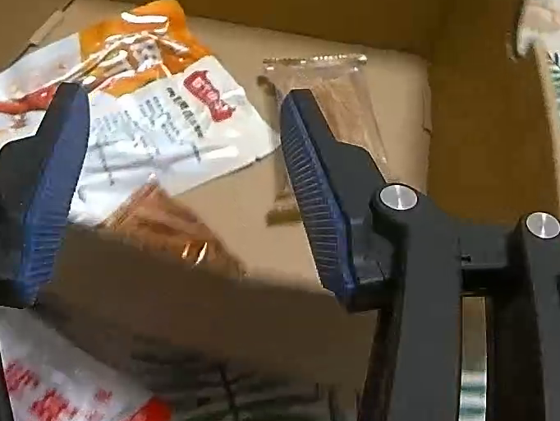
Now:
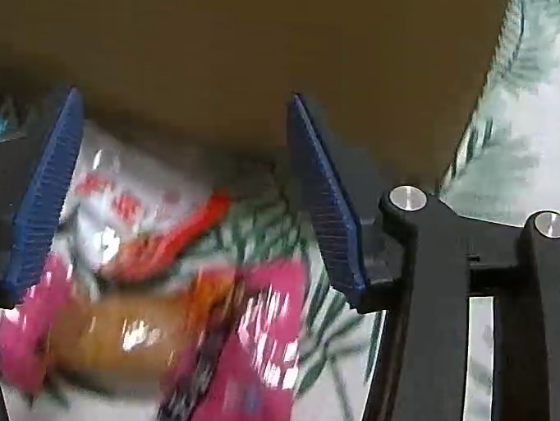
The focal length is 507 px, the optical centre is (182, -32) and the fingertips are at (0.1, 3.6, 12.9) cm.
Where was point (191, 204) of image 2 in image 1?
[125, 405]
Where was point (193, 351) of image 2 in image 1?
out of view
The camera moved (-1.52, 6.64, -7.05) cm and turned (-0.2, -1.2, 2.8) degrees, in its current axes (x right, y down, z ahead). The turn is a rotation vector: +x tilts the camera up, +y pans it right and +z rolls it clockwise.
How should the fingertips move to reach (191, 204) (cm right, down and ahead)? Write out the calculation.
In image 1: (125, 405)
Lens distortion: too large to triangulate
Depth by eye ≈ 22.0 cm
Right of the camera ≈ 0.4 cm
Down from the camera ≈ 11.1 cm
Offset = (right, down, depth) − fingertips = (0.4, 11.1, 22.0) − (0.1, 3.6, 12.9) = (0.3, 7.5, 9.1) cm
Would closing now pinch that exact spot? no
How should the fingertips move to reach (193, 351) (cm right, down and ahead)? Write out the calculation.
In image 1: out of view, so can't triangulate
Depth by eye ≈ 13.8 cm
Right of the camera ≈ 0.4 cm
Down from the camera ≈ 13.2 cm
Offset = (right, down, depth) − fingertips = (0.4, 13.2, 13.8) − (0.1, 3.6, 12.9) = (0.3, 9.6, 0.9) cm
Would closing now pinch that exact spot? no
